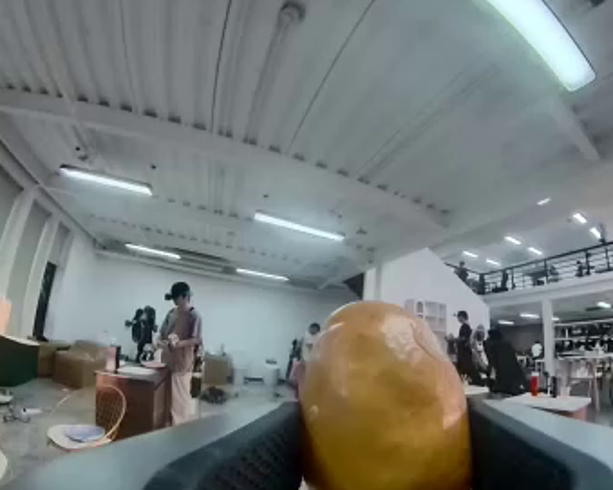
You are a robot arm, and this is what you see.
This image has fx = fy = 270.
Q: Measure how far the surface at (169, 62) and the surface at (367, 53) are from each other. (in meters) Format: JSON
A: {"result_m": 1.40}
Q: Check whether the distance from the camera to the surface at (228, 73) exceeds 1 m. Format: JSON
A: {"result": true}
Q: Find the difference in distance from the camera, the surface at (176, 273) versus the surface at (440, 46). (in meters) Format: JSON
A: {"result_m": 4.03}
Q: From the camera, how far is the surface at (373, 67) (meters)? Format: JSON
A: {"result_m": 1.67}
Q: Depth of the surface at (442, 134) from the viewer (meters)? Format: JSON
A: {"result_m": 2.09}
